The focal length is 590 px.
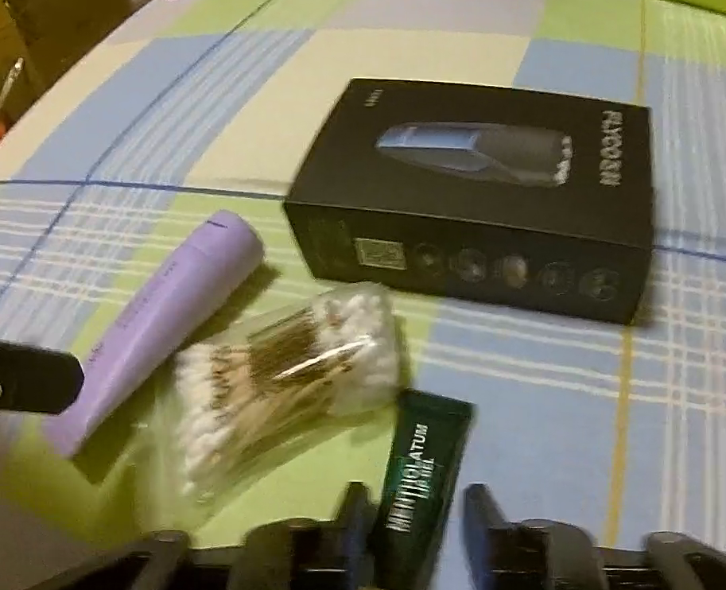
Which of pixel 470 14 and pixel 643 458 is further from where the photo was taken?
pixel 470 14

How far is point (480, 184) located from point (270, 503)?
0.407ft

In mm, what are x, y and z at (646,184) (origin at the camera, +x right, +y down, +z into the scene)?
(95, -39, 184)

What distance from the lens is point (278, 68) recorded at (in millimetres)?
360

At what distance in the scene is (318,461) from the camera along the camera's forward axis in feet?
0.602

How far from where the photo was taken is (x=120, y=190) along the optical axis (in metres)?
0.304

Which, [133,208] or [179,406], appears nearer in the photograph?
[179,406]

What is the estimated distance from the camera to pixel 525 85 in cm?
30.9

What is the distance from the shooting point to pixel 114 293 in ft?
0.830

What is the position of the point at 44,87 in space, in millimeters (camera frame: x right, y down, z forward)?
(-611, -407, 979)

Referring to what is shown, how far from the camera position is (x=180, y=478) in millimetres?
176

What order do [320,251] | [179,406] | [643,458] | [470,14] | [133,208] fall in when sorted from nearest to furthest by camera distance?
[643,458]
[179,406]
[320,251]
[133,208]
[470,14]

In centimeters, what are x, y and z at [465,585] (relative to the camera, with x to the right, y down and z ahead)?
(2.8, 8.0, 15.0)

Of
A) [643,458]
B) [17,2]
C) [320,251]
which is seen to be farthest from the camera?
[17,2]

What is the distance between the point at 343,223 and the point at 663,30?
0.295 metres

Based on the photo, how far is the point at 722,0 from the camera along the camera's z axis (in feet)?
1.138

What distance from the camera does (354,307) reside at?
19.1cm

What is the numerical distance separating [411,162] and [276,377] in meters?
0.088

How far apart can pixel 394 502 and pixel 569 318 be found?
9.6cm

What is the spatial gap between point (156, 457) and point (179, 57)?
31.8cm

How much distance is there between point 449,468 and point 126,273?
17.5cm

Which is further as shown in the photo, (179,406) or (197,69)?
(197,69)

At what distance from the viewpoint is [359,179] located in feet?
0.679
